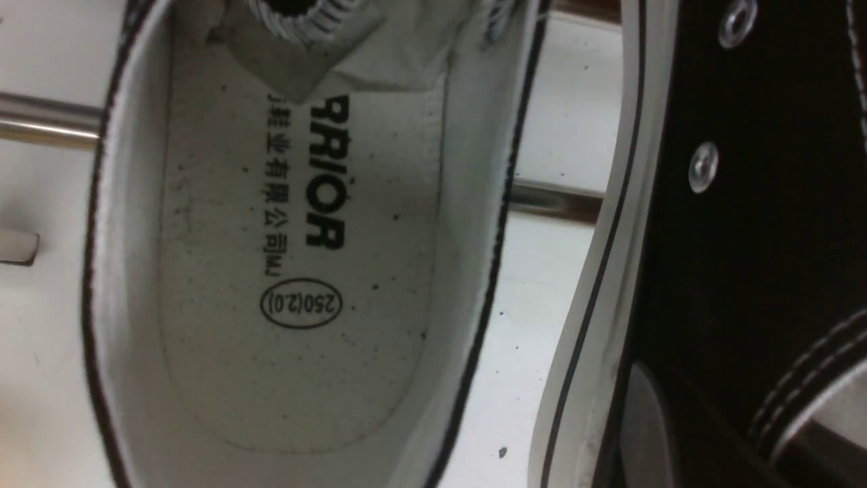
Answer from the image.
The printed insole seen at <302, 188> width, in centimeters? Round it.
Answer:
6 cm
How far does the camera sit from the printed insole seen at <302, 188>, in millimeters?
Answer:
133 mm
